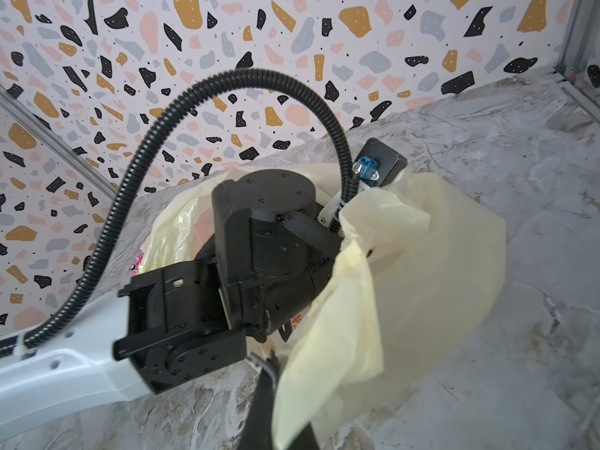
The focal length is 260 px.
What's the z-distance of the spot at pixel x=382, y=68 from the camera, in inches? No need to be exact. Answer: Looks like 22 in.
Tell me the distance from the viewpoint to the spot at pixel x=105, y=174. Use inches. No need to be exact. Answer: The spot at pixel x=105, y=174 sits about 32 in away.
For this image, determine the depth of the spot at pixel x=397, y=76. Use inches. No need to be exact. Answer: Close to 22 in.
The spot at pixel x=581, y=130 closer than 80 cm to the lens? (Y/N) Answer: Y
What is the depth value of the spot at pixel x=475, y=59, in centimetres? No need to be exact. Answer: Looks like 53 cm.
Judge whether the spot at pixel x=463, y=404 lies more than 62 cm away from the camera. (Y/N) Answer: N
